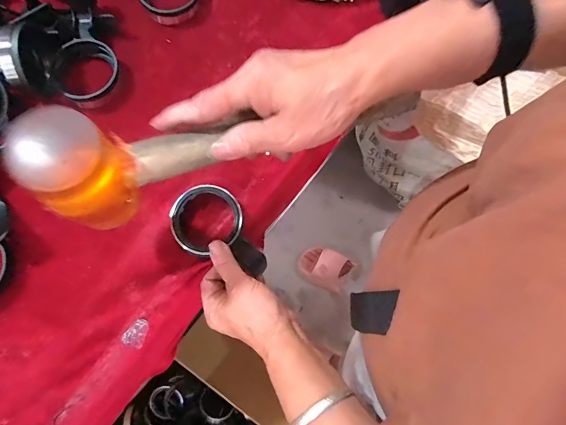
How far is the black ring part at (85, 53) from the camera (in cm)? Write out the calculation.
Endpoints: (88, 7), (88, 108)
Physical size ≈ 11.3 cm
Size in the image = 108 − 7 = 101 px
Focal length ≈ 370 px
Depth = focal length × physical size / size in the image = 370 × 11.3 / 101 = 41.4 cm
